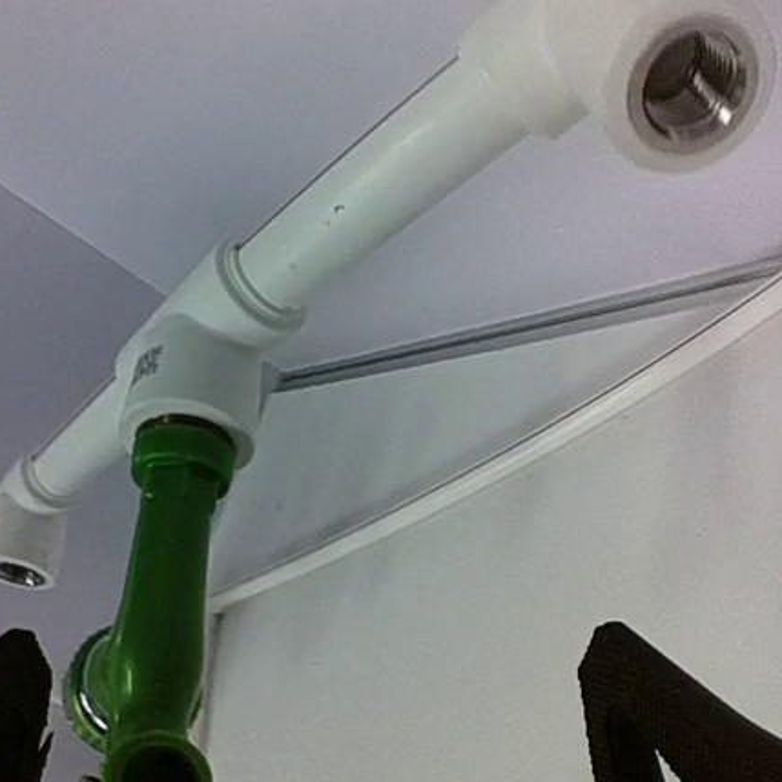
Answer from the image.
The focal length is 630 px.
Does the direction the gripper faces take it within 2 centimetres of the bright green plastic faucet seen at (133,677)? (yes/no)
No.
